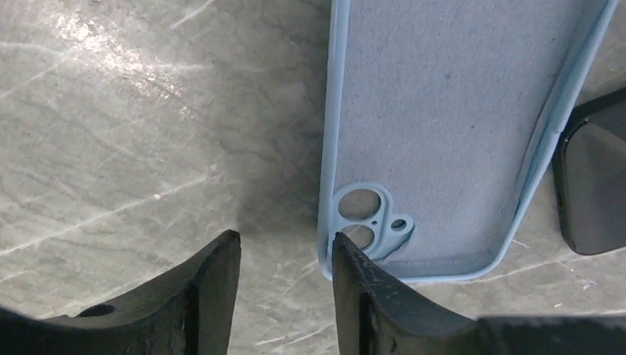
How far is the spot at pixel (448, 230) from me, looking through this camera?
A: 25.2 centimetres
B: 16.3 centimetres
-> B
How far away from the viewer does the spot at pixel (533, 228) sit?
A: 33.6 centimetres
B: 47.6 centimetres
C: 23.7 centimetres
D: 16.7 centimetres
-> D
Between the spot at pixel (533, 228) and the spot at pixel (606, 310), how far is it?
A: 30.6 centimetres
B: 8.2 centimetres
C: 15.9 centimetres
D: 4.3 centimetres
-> B
